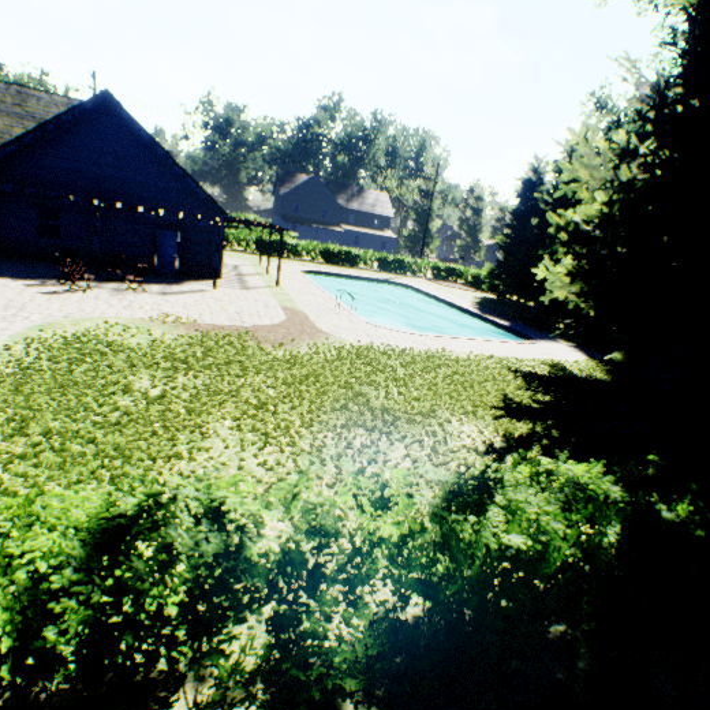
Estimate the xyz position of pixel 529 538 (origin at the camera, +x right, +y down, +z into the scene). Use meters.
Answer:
(1.50, 1.58, 3.61)

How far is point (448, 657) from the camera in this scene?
397cm

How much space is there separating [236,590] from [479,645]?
264cm

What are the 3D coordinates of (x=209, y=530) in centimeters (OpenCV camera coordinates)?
(-113, 137, 348)

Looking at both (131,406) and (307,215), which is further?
(307,215)

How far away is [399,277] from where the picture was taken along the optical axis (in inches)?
1712

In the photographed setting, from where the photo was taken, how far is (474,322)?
28584 mm

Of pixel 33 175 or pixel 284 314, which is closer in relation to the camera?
pixel 284 314

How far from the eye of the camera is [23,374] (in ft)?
30.5

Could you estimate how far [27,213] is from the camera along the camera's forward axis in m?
21.4

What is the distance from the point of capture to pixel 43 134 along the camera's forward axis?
20.4 m

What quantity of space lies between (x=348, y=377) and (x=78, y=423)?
249 inches

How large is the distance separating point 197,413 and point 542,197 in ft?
114

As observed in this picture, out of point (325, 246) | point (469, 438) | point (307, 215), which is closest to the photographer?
point (469, 438)

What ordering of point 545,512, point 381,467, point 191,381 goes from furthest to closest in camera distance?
point 191,381 → point 381,467 → point 545,512

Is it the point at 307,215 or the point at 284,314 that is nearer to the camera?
the point at 284,314

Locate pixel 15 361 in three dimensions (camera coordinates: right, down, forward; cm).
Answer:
(-724, 14, 997)

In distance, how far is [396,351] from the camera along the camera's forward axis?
15.4 metres

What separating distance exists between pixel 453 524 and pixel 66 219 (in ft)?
80.4

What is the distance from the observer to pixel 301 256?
43763mm

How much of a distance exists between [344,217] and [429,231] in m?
16.5

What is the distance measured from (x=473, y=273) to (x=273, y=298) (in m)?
30.9

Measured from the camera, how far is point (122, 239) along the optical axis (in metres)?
22.8
